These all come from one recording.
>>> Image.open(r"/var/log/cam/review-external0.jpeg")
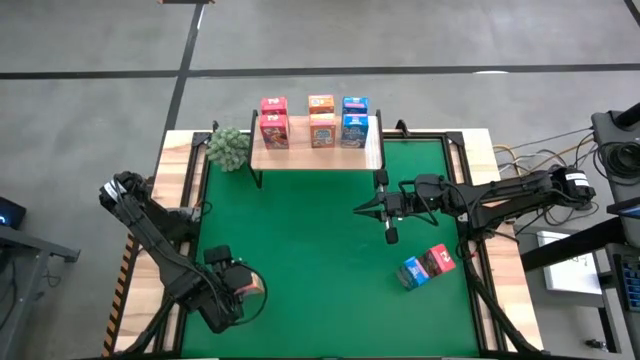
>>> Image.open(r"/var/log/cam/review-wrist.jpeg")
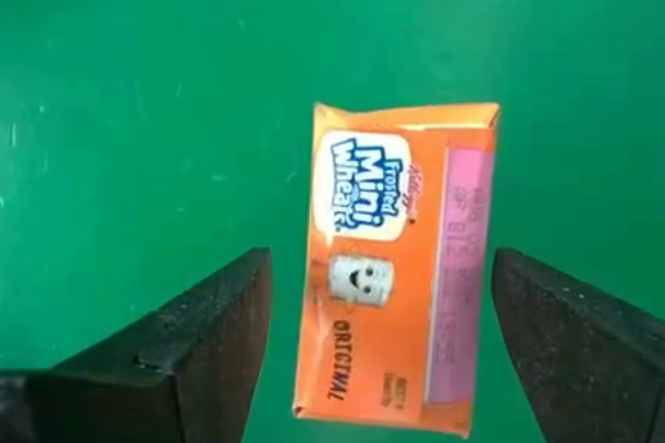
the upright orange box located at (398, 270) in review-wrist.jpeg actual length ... 7.0 cm
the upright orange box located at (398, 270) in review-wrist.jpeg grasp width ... 3.8 cm
